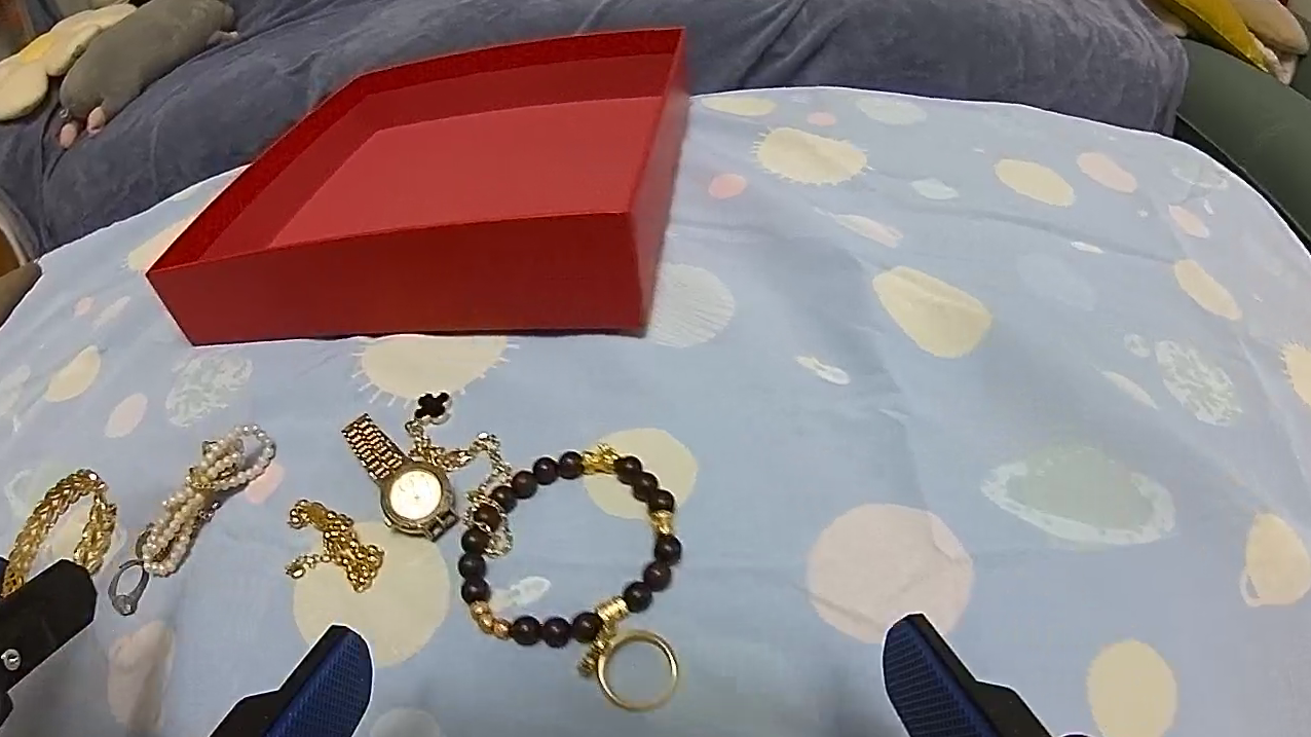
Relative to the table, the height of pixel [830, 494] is 0.000 meters.
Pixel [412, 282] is 0.025 meters above the table.
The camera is 0.154 meters above the table.
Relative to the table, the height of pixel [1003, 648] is 0.000 meters.
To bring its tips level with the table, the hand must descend 0.031 meters.
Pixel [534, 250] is 0.038 meters above the table.
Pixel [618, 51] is 0.037 meters above the table.
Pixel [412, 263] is 0.034 meters above the table.
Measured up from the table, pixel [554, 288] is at 0.021 meters.
